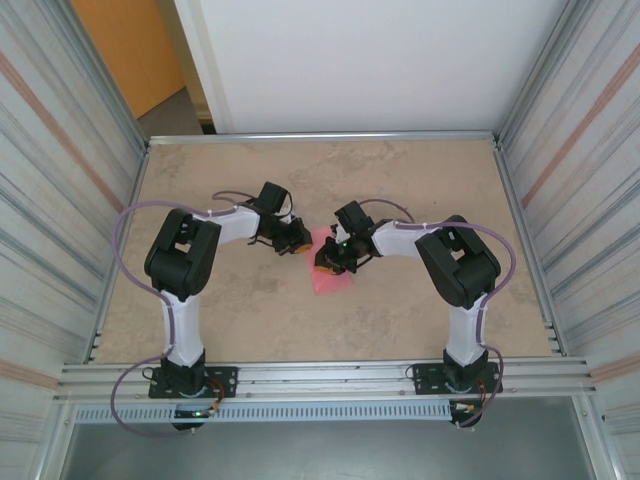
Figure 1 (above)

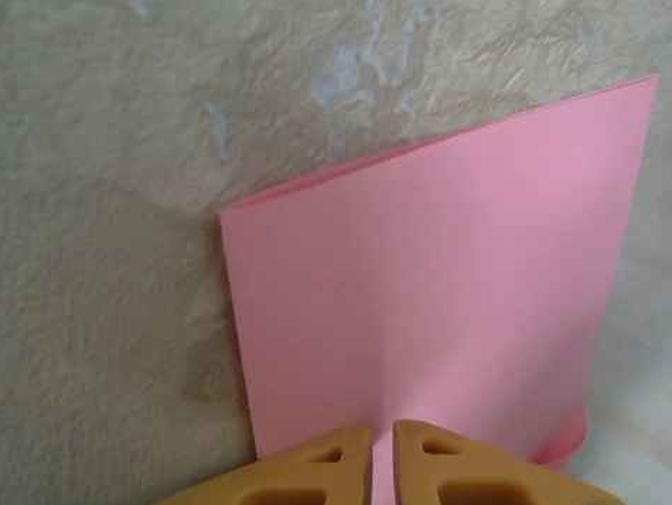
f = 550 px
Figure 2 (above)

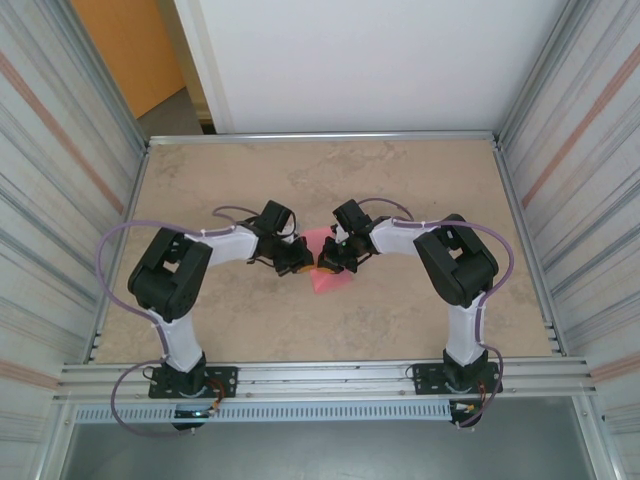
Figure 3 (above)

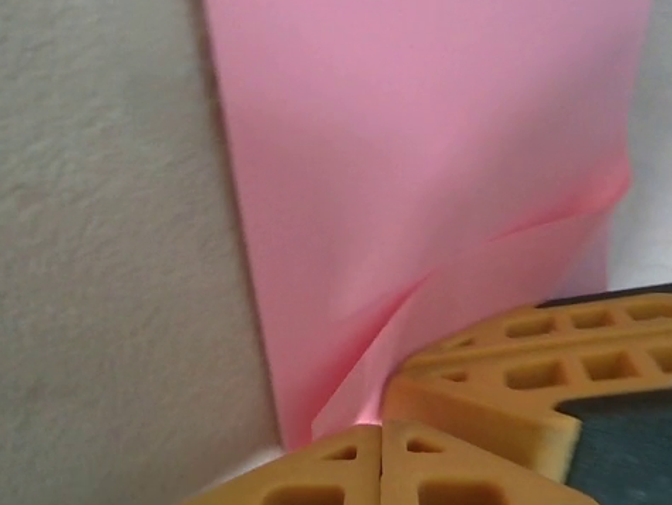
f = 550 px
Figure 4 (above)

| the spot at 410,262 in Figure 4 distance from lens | 9.7 cm |
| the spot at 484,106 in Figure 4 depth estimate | 9.3 cm |
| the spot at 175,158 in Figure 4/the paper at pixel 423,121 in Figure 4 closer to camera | the spot at 175,158 in Figure 4 |
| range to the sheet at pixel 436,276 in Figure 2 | 8.9 cm |
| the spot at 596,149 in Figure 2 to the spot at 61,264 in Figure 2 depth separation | 5.0 cm |
